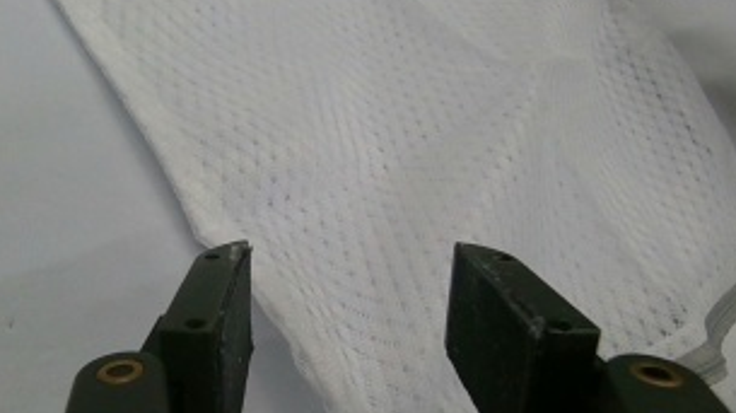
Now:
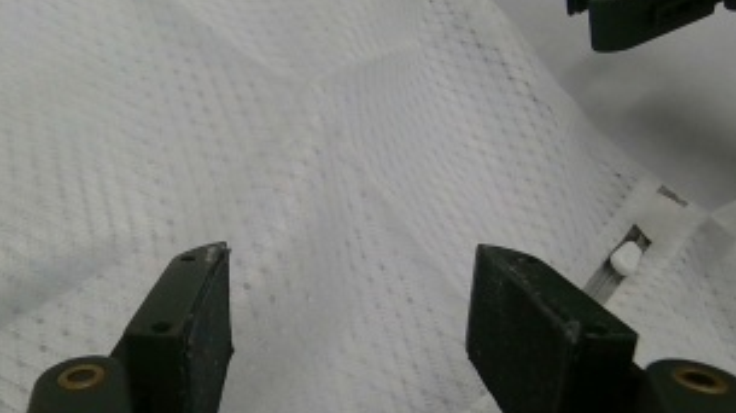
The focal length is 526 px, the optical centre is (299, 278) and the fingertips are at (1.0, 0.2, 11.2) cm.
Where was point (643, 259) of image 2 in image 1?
out of view
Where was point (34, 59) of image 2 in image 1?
[295, 19]
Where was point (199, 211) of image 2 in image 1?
[411, 161]
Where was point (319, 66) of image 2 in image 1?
[532, 54]
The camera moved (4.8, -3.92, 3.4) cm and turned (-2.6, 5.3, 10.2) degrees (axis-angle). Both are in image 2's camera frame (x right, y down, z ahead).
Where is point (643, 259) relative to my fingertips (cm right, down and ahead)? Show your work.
Match in image 1: out of view, so can't triangulate
Depth ~ 22.6 cm
Right of the camera = (x - centre x) * depth / focal length = (643 - 299) * 22.6 / 526 = 14.8 cm
Down from the camera = (y - centre y) * depth / focal length = (259 - 278) * 22.6 / 526 = -0.8 cm
Offset = (right, down, depth) - fingertips = (14.8, -0.8, 22.6) - (1.0, 0.2, 11.2) = (13.8, -1.0, 11.4) cm
If I closed now, would that point be between the fingertips? no
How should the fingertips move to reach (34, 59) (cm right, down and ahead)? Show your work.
Match in image 1: (295, 19)
Lens distortion: small
Corrected for the turn = (295, 19) rotated by (2.6, -5.3, -10.2) degrees = (196, -4)
Disparity in x = 196 - 34 = 162 px
Pixels from centre = 196 - 299 = -103 px
Depth = (focal length * move right - pixels from centre * move ahead) / disparity = (526 * 4.8 - (-103) * 3.4) / 162 = (2524.8 - (-350.2)) / 162 = 2875 / 162 = 17.7 cm
Right of the camera = (x - centre x) * depth / focal length = (34 - 299) * 17.7 / 526 = -8.9 cm
Down from the camera = (y - centre y) * depth / focal length = (59 - 278) * 17.7 / 526 = -7.4 cm
Offset = (right, down, depth) - fingertips = (-8.9, -7.4, 17.7) - (1.0, 0.2, 11.2) = (-9.9, -7.6, 6.5) cm
If I closed now, would that point be between the fingertips? no
